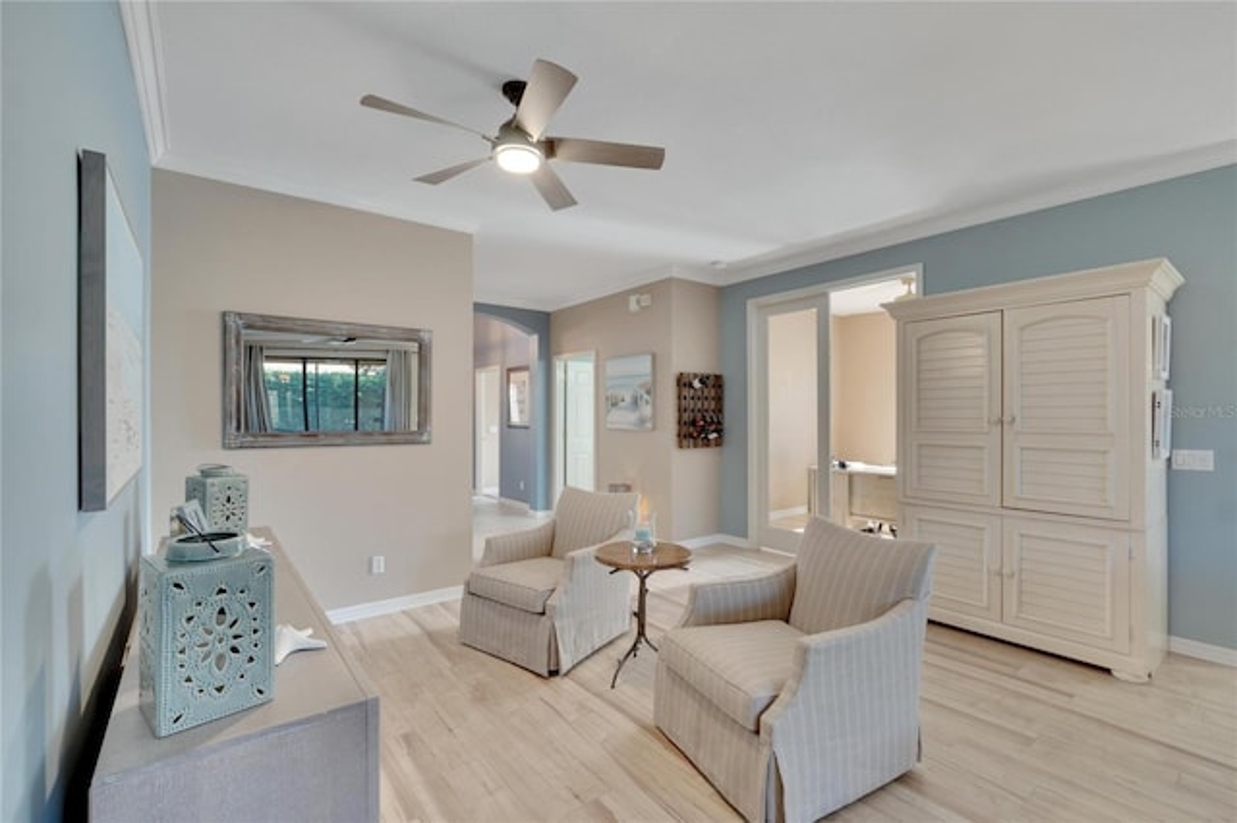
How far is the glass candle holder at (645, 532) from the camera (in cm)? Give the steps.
Endpoints: (644, 514), (644, 554)
Real size ≈ 21.0 cm
Size in the image = 554 - 514 = 40 px
Focal length ≈ 580 px
Distance from the camera = focal length × real size / size in the image = 580 × 21.0 / 40 = 304.5 cm
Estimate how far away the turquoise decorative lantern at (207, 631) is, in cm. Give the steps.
Endpoints: (161, 557), (161, 738)
Real size ≈ 32.6 cm
Size in the image = 738 - 557 = 181 px
Distance from the camera = focal length × real size / size in the image = 580 × 32.6 / 181 = 104.5 cm
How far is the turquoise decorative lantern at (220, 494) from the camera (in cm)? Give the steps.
Endpoints: (217, 464), (218, 530)
Real size ≈ 25.3 cm
Size in the image = √((218 - 217)² + (530 - 464)²) = 66 px
Distance from the camera = focal length × real size / size in the image = 580 × 25.3 / 66 = 222.3 cm
